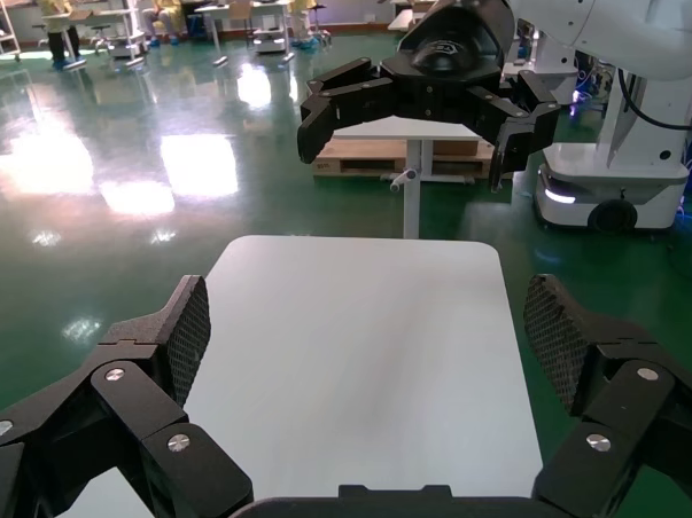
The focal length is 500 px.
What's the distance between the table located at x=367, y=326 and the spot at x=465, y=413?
22.0 cm
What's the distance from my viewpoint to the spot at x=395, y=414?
69.6 cm
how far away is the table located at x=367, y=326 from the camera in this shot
84.8 cm
